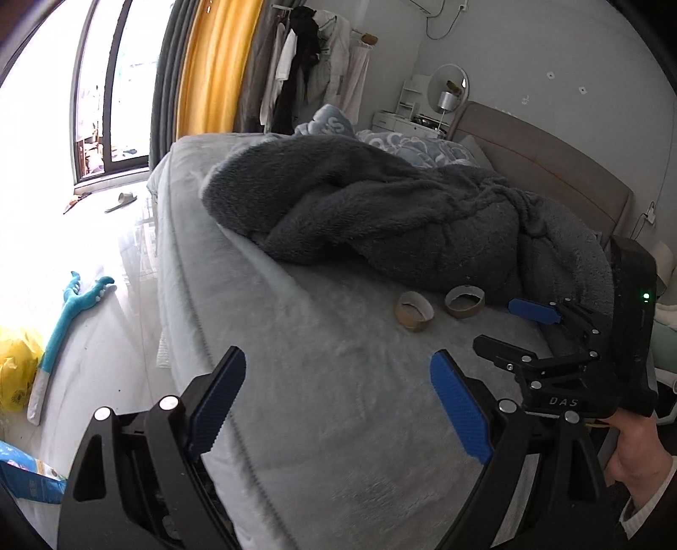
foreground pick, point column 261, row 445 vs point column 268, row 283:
Point column 261, row 445
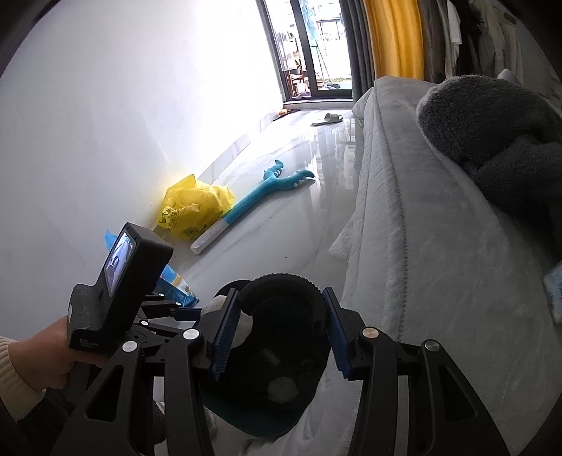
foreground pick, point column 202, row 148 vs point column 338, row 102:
Point column 202, row 148
